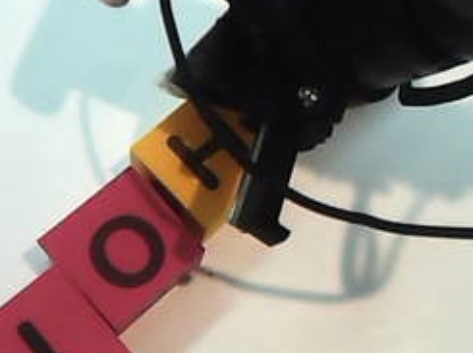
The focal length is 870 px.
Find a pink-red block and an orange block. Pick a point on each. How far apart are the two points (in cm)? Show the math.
Pink-red block: pixel (126, 245), depth ≈ 38.0 cm
Orange block: pixel (182, 155), depth ≈ 39.4 cm
Gap across the image ≈ 4.5 cm
Depth gap = 39.4 - 38.0 = 1.4 cm
Distance = √(gap across the image² + depth gap²) = √(4.5² + 1.4²) = 4.7 cm
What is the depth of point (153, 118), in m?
0.450
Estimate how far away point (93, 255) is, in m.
0.375
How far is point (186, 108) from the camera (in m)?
0.401
